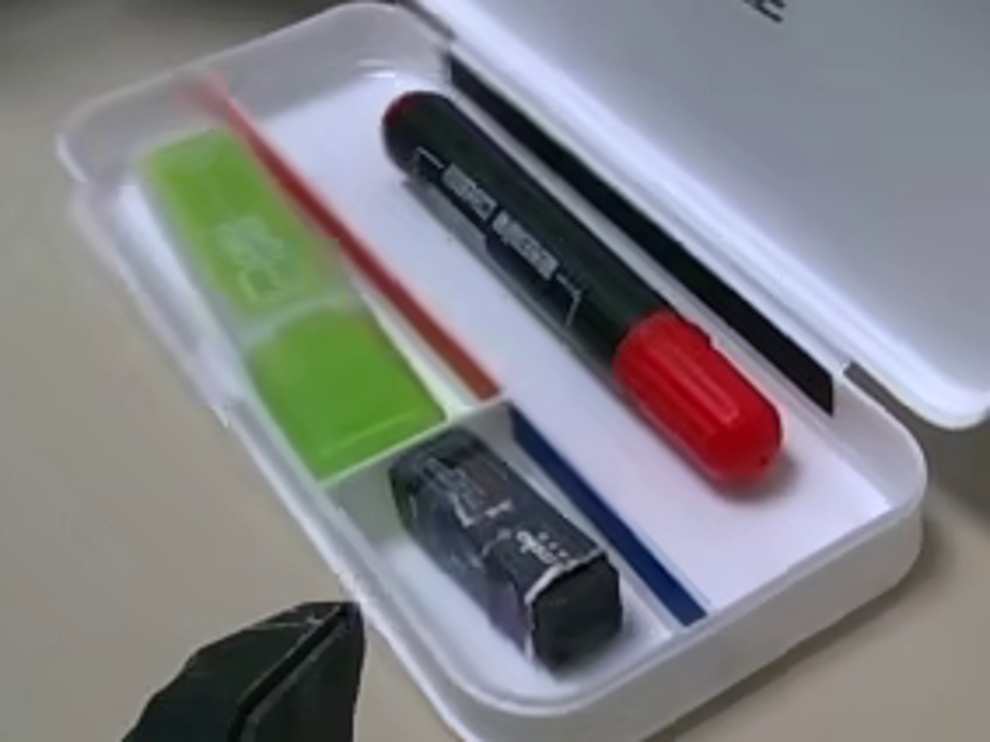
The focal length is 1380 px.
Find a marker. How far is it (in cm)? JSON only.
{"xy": [718, 418], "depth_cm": 22.8}
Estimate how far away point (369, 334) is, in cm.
25.0
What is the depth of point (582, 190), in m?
0.286
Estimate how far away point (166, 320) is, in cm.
27.3
